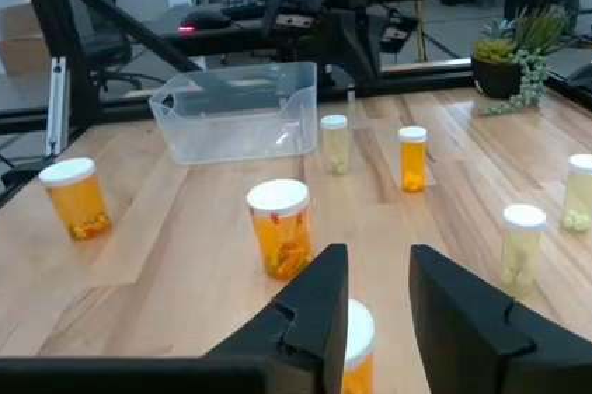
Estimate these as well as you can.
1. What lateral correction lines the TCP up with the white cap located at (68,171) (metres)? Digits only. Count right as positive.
-0.254
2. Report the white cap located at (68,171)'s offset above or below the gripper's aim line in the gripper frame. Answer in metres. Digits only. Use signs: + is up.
-0.074
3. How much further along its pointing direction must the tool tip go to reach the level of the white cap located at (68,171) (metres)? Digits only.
0.281
